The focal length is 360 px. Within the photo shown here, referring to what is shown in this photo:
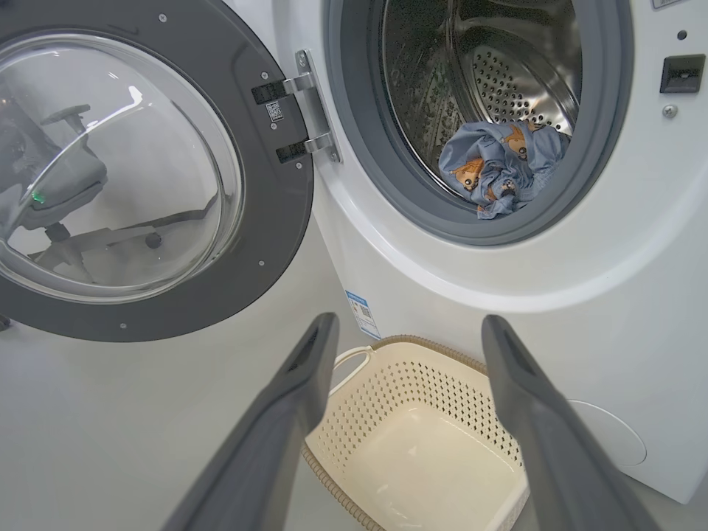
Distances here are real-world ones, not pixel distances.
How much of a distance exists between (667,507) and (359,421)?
0.392 meters

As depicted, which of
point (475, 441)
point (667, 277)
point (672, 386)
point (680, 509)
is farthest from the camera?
point (475, 441)

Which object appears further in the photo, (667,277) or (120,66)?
(120,66)

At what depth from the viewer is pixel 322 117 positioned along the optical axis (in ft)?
1.573

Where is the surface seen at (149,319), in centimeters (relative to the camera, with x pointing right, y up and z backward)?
(-27.3, -7.3, -51.8)

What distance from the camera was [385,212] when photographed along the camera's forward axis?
491 mm

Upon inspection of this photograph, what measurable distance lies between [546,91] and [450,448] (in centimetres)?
57.4

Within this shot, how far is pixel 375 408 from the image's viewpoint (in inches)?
22.05

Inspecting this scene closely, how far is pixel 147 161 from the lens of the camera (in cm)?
41.3

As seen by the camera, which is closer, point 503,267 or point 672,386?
point 672,386

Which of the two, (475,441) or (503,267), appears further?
(475,441)

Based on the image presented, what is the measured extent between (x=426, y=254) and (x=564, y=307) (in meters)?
0.191

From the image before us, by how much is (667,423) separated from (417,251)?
32.4cm

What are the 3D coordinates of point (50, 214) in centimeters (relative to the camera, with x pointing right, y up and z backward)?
(-31.0, 5.2, -39.8)

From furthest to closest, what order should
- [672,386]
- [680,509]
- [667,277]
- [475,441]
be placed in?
[475,441], [680,509], [672,386], [667,277]

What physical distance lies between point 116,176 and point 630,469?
0.649 metres

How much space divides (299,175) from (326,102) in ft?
0.331

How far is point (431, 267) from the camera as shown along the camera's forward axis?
0.474 metres

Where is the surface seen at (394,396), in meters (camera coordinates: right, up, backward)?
(0.066, -0.209, -0.570)

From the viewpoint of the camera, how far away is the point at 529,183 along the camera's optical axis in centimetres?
39.4

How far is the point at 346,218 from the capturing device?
0.541m

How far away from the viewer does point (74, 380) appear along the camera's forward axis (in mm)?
940

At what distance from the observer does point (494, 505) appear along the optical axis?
42.7cm
